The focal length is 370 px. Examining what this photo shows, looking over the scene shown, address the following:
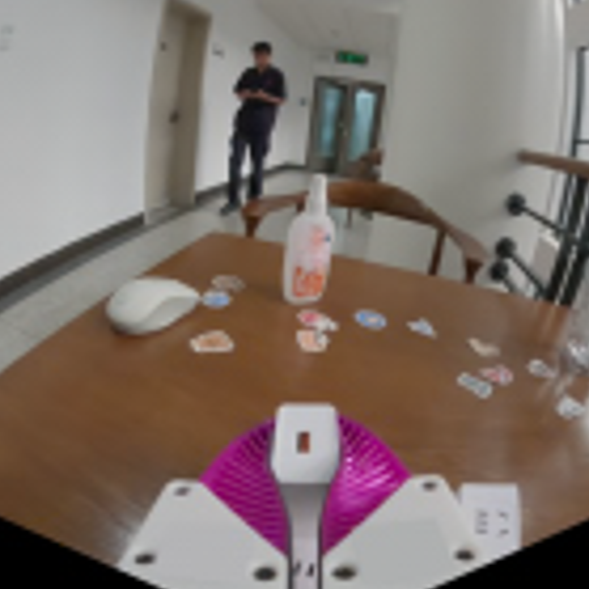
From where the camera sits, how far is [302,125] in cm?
707.2

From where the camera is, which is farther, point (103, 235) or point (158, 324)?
point (103, 235)

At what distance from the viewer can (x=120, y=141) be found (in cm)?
241.0

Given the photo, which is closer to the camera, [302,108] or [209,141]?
[209,141]

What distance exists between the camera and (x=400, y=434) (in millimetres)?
266

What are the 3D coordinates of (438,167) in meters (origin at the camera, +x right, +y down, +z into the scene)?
(0.575, -0.501, 1.340)

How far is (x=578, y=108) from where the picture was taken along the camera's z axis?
4298 mm

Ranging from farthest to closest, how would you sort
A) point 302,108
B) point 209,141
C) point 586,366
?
point 302,108, point 209,141, point 586,366

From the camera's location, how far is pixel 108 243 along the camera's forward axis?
8.313 feet

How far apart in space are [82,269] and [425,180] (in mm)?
2040

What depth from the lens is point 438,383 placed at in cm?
32.7

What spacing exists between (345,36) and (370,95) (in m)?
1.429

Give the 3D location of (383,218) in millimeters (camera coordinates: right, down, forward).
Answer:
(403, -343, 1623)

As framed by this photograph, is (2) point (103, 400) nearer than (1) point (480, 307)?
Yes

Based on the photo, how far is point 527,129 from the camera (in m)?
1.148

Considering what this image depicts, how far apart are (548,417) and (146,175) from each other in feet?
10.471

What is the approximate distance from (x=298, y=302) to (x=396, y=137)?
1.329 m

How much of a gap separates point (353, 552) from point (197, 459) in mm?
184

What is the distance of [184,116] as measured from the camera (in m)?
3.374

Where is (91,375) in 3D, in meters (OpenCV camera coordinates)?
(-0.173, 0.071, 0.278)

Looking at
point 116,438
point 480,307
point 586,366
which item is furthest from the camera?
point 480,307

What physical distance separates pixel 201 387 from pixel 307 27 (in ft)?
21.151

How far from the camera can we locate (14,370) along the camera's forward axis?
254mm
